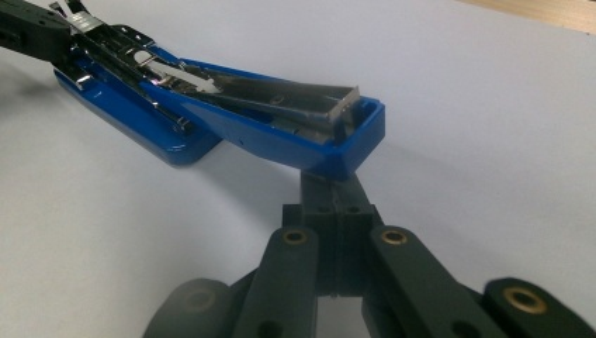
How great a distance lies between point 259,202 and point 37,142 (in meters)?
0.131

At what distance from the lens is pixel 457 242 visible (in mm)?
117

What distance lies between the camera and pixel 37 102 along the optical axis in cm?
18.6

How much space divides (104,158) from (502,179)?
0.189 metres

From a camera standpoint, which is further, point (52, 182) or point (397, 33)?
point (397, 33)

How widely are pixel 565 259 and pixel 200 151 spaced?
15.5 centimetres

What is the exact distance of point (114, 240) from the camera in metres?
0.127

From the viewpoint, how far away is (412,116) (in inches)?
6.25

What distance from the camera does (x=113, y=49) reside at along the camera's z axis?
16.2 centimetres

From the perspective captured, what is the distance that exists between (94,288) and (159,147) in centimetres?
6.4

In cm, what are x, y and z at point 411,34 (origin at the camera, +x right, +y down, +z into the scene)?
(7.6, -9.0, 20.4)

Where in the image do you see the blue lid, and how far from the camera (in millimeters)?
[281,137], 82 millimeters

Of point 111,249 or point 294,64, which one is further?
point 294,64

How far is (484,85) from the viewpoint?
6.68 inches

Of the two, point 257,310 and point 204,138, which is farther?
point 204,138

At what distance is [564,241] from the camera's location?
0.115 m

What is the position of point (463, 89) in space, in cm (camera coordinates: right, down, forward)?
(9.2, -4.4, 16.9)

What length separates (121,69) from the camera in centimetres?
15.8
